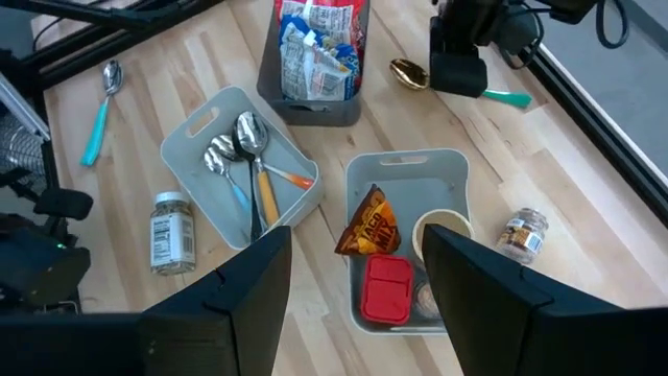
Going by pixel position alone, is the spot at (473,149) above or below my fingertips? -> Above.
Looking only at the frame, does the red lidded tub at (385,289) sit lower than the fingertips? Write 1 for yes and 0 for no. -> 1.
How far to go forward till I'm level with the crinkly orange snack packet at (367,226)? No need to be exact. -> Approximately 24 cm.
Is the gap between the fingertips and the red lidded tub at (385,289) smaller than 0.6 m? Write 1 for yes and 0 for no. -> 1
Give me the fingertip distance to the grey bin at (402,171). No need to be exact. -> Approximately 34 cm.
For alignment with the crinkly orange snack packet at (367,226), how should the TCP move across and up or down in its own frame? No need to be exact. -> 3 cm to the right and 12 cm down.
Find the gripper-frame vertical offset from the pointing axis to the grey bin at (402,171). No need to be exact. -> 8 cm down.
